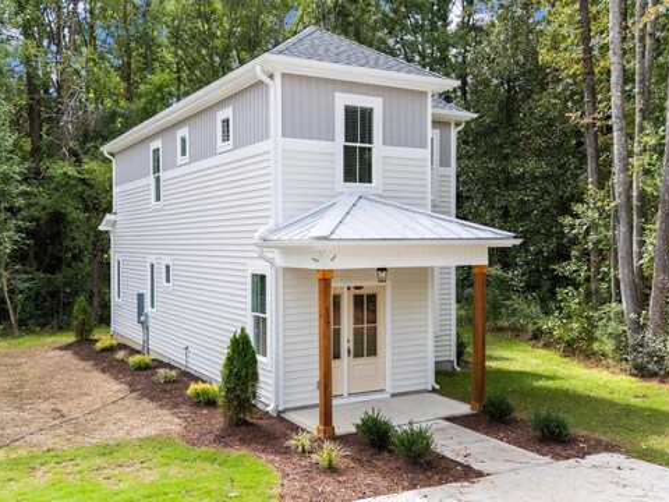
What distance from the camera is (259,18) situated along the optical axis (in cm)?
2476

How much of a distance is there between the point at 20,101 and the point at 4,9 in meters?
3.19

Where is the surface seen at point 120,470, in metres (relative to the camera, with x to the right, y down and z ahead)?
(-2.63, 2.70, 6.88)

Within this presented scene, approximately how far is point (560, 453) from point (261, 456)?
13.1ft

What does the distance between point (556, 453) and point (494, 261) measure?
15.5 metres

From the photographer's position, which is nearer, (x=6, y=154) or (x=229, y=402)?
(x=229, y=402)

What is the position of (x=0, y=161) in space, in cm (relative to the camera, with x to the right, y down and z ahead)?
(-1150, -310, 1906)

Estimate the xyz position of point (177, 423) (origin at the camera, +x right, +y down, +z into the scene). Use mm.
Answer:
(-2518, 2763, 9008)

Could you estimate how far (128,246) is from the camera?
17.0m

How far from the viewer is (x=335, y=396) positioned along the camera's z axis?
32.6 ft

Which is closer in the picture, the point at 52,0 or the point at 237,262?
the point at 237,262

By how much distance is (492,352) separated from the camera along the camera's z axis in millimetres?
15767

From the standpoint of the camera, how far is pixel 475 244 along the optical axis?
918cm

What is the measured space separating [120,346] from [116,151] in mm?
6164

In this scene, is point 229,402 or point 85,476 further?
point 229,402

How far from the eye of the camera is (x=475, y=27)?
25353mm

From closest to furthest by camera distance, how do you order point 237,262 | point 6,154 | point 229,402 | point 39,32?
point 229,402 → point 237,262 → point 6,154 → point 39,32

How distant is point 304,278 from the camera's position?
9557 millimetres

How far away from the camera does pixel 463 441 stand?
26.7 ft

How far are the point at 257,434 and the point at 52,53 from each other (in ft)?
71.1

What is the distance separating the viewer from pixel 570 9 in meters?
15.7

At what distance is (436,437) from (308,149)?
5007 mm

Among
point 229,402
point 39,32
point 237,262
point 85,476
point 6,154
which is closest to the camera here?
point 85,476
